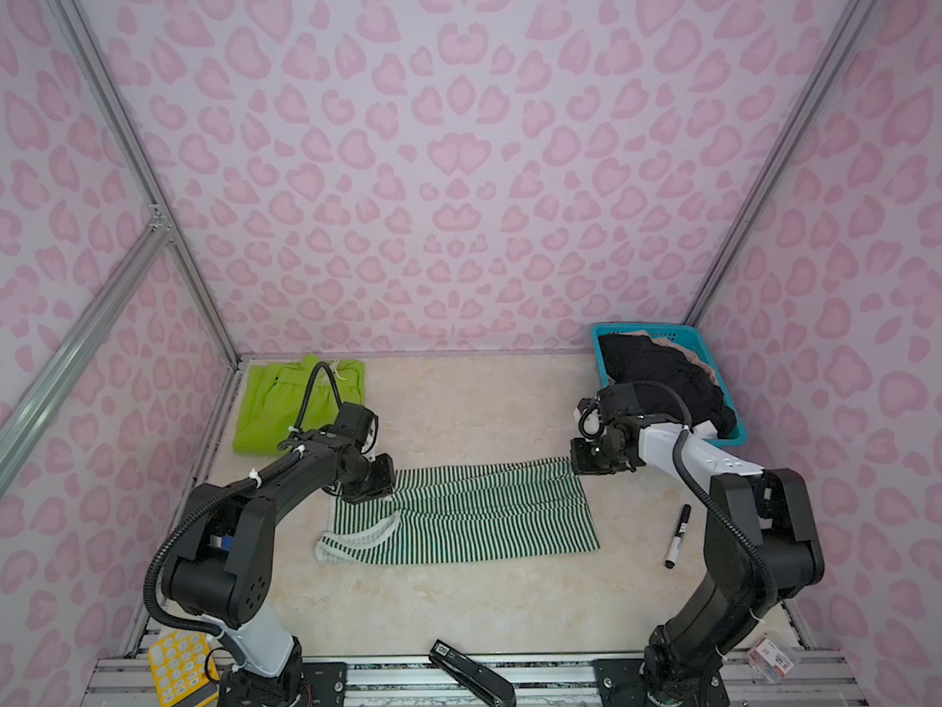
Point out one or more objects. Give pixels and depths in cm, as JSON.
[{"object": "pink garment in basket", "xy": [663, 340], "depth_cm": 114.7}, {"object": "black stapler", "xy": [491, 688], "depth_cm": 69.8}, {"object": "teal plastic laundry basket", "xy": [690, 340], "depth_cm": 113.2}, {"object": "small white red box", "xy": [766, 660], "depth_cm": 75.3}, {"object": "aluminium base rail", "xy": [821, 700], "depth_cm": 73.5}, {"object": "black garment in basket", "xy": [703, 403], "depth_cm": 99.3}]
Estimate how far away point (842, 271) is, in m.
0.771
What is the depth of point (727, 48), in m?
0.763
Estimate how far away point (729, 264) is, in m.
1.026
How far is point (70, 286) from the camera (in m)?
0.744
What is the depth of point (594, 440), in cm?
84.5
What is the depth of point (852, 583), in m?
0.762
